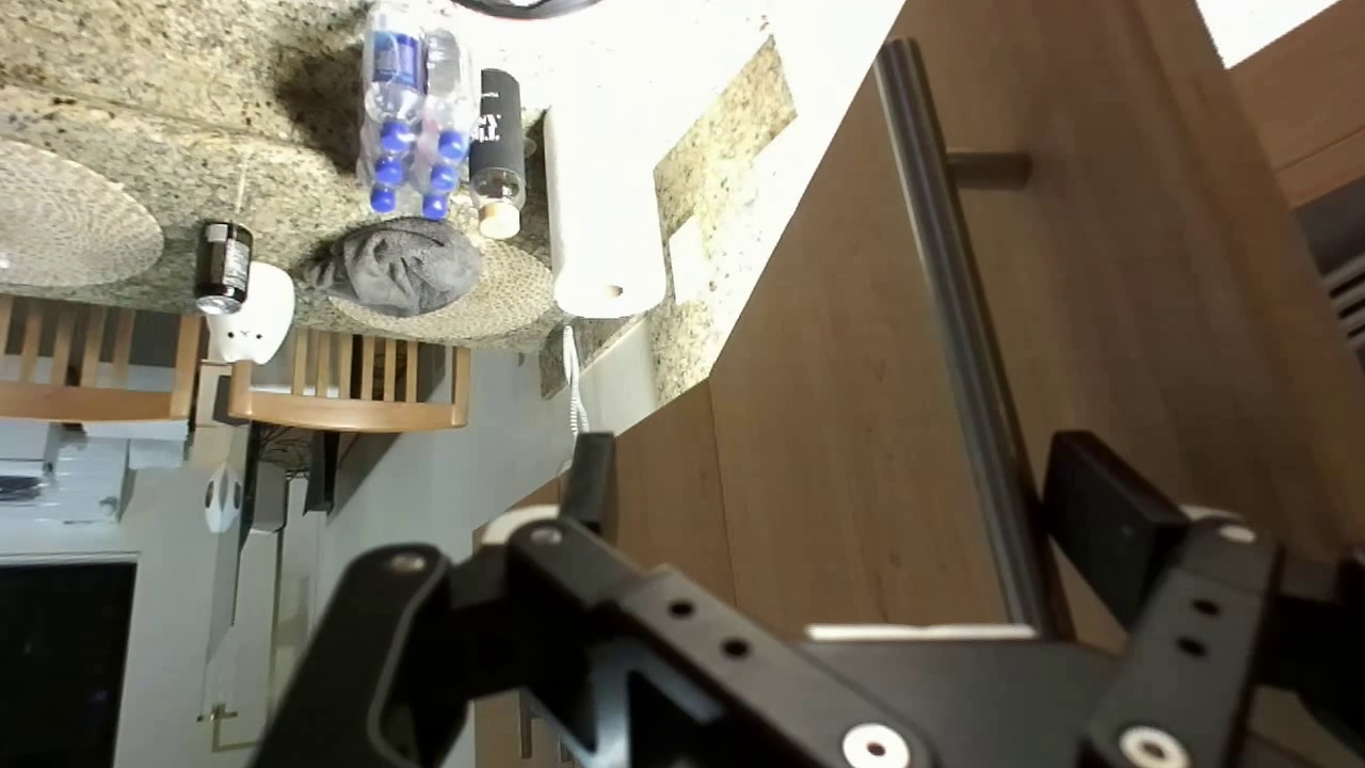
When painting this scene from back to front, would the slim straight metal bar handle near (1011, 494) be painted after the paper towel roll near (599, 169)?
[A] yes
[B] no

A

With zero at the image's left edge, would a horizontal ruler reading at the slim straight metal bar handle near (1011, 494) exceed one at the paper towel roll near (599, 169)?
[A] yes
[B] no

A

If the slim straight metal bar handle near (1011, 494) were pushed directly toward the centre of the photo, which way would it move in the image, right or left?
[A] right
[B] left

B

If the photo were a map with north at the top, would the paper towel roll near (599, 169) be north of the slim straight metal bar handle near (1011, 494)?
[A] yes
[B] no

A

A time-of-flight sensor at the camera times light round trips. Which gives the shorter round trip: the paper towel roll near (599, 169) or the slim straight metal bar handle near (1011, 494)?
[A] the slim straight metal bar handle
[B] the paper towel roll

A

